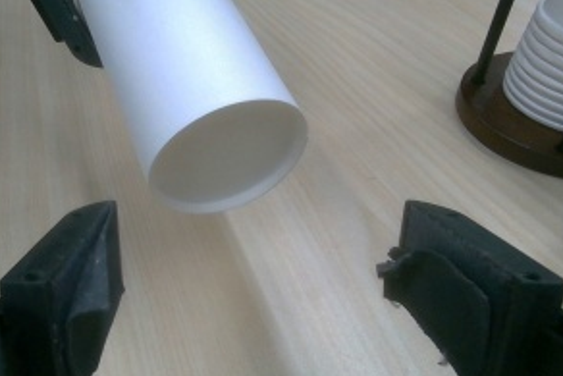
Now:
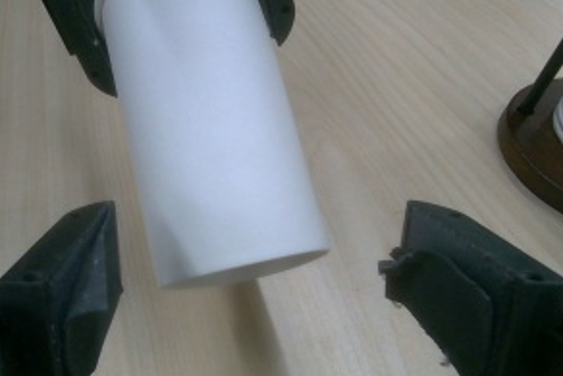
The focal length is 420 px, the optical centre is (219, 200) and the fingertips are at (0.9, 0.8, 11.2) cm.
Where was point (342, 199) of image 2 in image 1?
[318, 173]
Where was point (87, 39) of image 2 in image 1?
[67, 16]
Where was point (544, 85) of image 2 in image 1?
[488, 55]
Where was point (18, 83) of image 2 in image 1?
[15, 106]
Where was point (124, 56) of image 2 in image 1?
[101, 25]
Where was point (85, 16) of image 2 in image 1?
out of view
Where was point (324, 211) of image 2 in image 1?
[302, 183]
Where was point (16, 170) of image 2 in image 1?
[17, 178]
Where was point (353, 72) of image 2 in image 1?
[320, 66]
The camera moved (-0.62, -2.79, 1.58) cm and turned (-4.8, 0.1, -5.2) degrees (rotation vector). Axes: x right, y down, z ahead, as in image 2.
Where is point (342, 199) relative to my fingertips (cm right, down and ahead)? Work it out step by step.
Same point in image 1: (318, 173)
Lens distortion: small
Without the rotation = (318, 173) rotated by (4.8, -0.1, 5.2) degrees = (322, 147)
Parallax in y = 147 - 199 = -52 px
Pixels from centre = 147 - 200 = -53 px
Depth = (focal length * move down - pixels from centre * move ahead) / parallax = (420 * (-2.79) - (-53) * 1.58) / (-52) = (-1171.8 - (-83.74)) / (-52) = -1088.06 / (-52) = 20.9 cm
Right of the camera = (x - centre x) * depth / focal length = (342 - 219) * 20.9 / 420 = 6.1 cm
Down from the camera = (y - centre y) * depth / focal length = (199 - 200) * 20.9 / 420 = 0.0 cm
Offset = (right, down, depth) - fingertips = (6.1, 0.0, 20.9) - (0.9, 0.8, 11.2) = (5.2, -0.8, 9.7) cm
Between the fingers? no
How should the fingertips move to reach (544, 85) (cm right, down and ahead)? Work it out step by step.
Same point in image 1: (488, 55)
Lens distortion: small
Without the rotation = (488, 55) rotated by (4.8, -0.1, 5.2) degrees = (509, 41)
Parallax in y = 41 - 85 = -44 px
Pixels from centre = 41 - 200 = -159 px
Depth = (focal length * move down - pixels from centre * move ahead) / parallax = (420 * (-2.79) - (-159) * 1.58) / (-44) = (-1171.8 - (-251.22)) / (-44) = -920.58 / (-44) = 20.9 cm
Right of the camera: about 16.4 cm
Down from the camera: about -5.8 cm
Offset = (right, down, depth) - fingertips = (16.4, -5.8, 20.9) - (0.9, 0.8, 11.2) = (15.5, -6.6, 9.7) cm
Between the fingers? no
